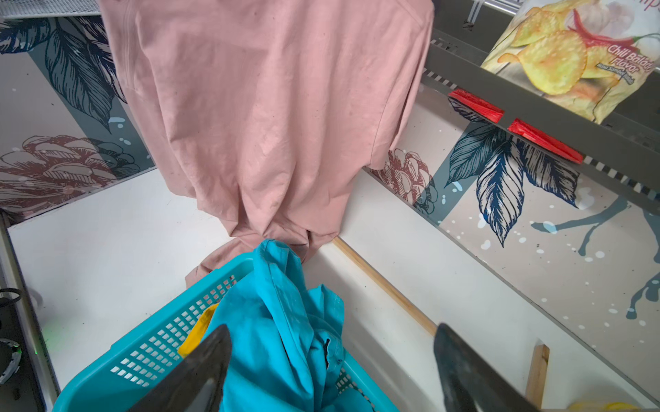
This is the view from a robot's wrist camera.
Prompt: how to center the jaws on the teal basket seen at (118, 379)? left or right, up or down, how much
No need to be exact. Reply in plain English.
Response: The horizontal and vertical correction to target the teal basket is 27 centimetres to the left and 23 centimetres down.

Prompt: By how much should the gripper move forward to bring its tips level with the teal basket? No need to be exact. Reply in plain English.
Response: Depth-wise, along the approach, the teal basket lies in front of the fingers by 10 centimetres.

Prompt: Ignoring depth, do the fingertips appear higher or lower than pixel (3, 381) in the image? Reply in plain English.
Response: In the image, the fingertips appear higher than pixel (3, 381).

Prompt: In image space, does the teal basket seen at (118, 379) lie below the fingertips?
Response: Yes.

